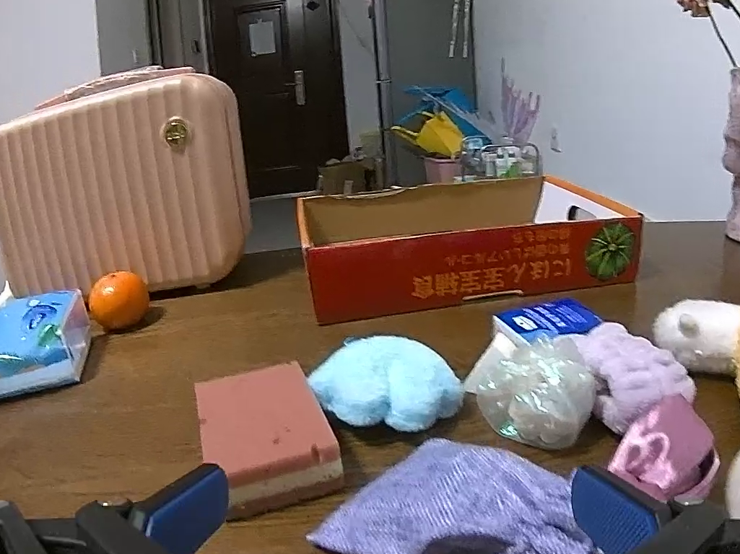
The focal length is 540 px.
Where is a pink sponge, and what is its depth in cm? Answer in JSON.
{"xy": [266, 431], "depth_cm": 28.2}
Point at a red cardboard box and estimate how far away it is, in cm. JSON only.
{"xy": [390, 252], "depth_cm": 45.2}
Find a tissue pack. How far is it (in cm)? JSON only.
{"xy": [33, 343], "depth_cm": 37.3}
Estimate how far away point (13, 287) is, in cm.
51.9
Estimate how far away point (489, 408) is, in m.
0.31
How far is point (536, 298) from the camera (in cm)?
49.4
